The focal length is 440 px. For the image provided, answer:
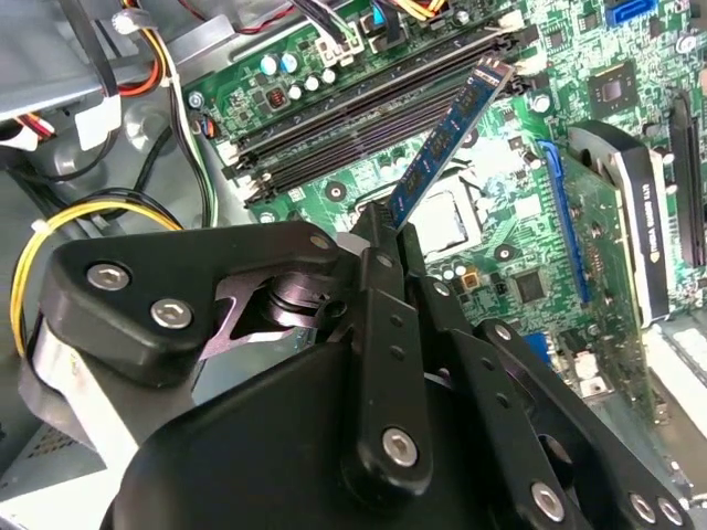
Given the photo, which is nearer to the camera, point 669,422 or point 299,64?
point 299,64

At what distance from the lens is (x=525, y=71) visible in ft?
0.637

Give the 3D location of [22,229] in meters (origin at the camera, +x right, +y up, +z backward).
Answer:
(-0.176, 0.017, -0.231)

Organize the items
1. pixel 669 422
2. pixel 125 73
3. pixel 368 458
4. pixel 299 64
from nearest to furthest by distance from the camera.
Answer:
pixel 368 458, pixel 125 73, pixel 299 64, pixel 669 422

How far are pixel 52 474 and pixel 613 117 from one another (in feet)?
0.957

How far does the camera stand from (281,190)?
242 mm

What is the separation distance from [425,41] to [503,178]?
3.24 inches

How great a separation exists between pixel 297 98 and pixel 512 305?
0.181 metres

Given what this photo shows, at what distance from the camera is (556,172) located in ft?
0.724

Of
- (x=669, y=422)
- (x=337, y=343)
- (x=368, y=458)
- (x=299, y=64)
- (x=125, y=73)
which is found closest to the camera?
(x=368, y=458)

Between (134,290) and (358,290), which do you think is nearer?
(134,290)

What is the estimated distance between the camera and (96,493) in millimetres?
152

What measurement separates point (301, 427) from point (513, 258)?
0.731 feet

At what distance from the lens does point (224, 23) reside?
0.209m

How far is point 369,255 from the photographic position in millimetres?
124

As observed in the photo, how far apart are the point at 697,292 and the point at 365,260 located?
10.24 inches

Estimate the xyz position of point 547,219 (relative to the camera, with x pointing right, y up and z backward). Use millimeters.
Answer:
(112, 24, -249)

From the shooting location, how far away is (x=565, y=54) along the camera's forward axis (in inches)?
8.11

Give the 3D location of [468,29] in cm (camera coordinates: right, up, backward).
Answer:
(5.3, 10.5, -19.7)

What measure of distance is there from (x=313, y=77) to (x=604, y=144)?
12.8cm

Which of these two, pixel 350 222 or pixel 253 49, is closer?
pixel 253 49

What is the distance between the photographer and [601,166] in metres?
0.181

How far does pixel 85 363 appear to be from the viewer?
70 millimetres
